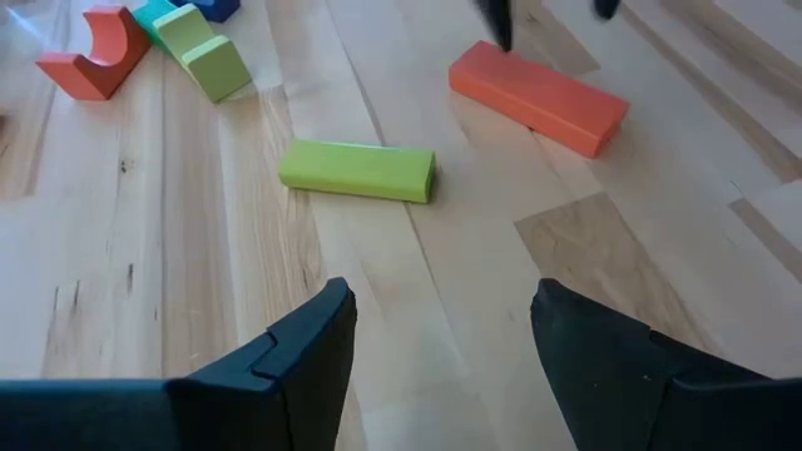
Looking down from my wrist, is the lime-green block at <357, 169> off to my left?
Yes.
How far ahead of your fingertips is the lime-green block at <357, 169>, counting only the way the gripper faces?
In the gripper's forward direction, the gap from the tips to the lime-green block at <357, 169> measures 96mm.
